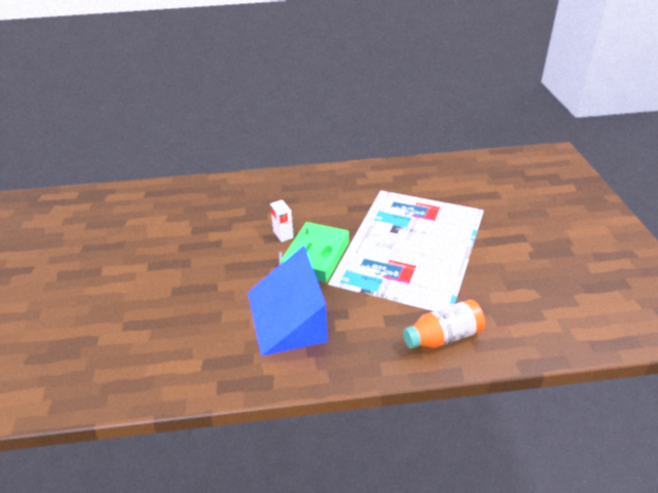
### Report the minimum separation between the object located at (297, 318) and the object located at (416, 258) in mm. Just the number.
33

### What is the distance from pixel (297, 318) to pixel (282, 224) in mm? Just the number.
247

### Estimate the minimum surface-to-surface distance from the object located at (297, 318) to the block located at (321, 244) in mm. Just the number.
6

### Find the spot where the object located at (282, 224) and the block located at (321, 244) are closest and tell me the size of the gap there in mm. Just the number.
20

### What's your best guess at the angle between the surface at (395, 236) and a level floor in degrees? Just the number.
0

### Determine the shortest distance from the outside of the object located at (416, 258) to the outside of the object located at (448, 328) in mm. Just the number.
19

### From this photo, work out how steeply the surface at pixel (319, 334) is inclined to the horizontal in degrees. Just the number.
90

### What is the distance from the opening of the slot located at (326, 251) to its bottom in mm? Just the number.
15

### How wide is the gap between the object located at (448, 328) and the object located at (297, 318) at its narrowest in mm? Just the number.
114

